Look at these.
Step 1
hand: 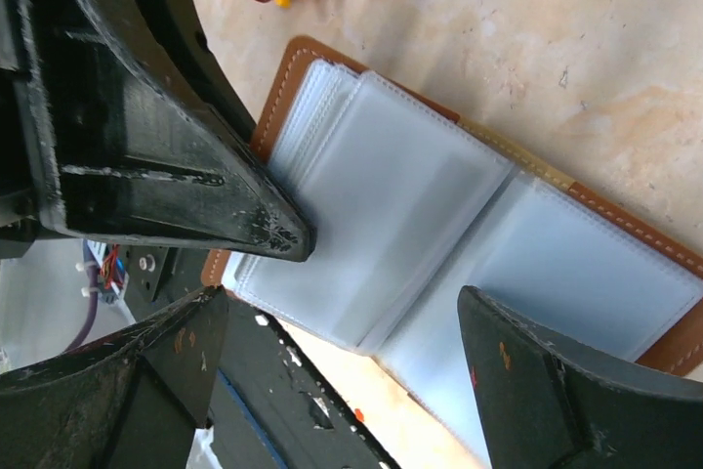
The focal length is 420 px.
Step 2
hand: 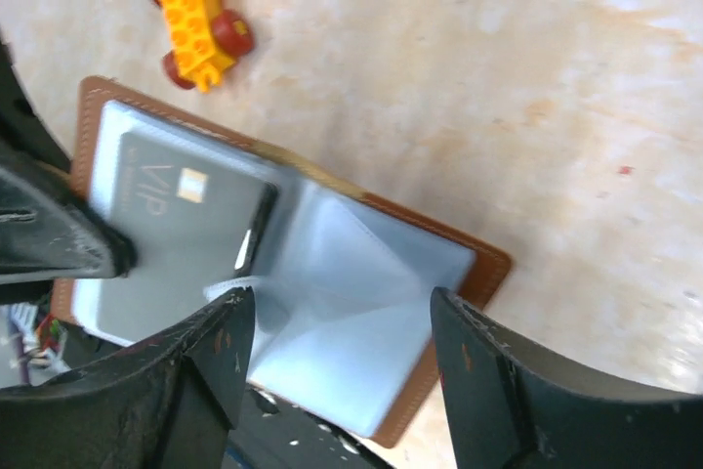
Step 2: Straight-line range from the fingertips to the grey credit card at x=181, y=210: 6.2 cm.
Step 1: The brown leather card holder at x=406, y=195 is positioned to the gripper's right.
